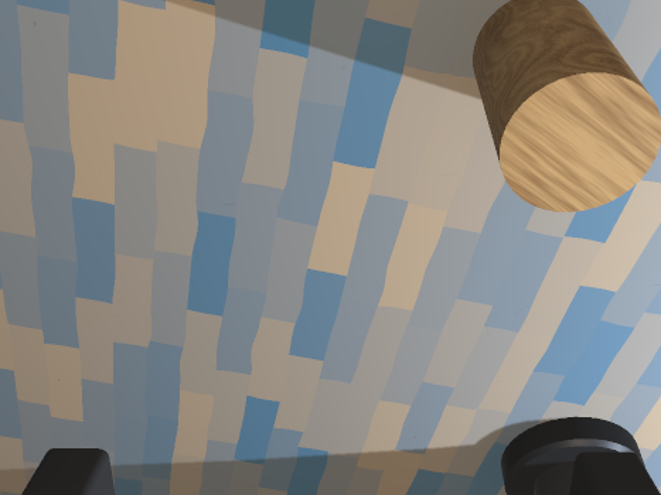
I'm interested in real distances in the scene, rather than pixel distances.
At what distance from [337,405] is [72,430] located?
0.182m

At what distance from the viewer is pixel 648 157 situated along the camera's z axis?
0.237m

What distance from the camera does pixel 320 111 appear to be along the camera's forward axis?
32.2 cm

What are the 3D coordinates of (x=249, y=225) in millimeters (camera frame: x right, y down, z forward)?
(-42, -11, 364)

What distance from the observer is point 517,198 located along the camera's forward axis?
0.346 meters

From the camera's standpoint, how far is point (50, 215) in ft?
1.201

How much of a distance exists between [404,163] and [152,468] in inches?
11.87

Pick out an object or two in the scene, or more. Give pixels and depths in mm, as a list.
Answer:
- cylinder (562, 105): 227 mm

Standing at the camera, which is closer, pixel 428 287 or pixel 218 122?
pixel 218 122

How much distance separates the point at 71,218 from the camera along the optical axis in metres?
0.366

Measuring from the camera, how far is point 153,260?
0.381m

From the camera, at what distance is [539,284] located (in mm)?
378

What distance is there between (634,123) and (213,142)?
0.188 metres

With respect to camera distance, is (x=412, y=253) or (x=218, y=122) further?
(x=412, y=253)

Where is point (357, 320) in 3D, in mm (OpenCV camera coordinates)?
(15, 42, 400)

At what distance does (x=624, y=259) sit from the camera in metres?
0.365

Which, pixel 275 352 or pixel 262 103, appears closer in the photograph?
pixel 262 103

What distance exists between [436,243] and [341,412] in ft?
0.478
